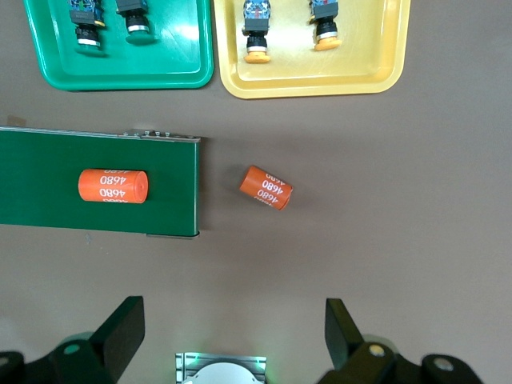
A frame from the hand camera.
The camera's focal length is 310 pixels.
- fingertip-to-yellow tray at pixel (365, 64) lateral offset: right 18 centimetres
- the green tray at pixel (43, 162) side-to-side offset from the fingertips: left 30 centimetres
- jaw alignment to the orange cylinder at pixel (109, 186): left 20 centimetres; up 4 centimetres
- gripper-frame up/down to the yellow tray at pixel (365, 64): up 22 centimetres
- the green tray at pixel (43, 162) ahead of fingertips along the approach axis: 30 centimetres
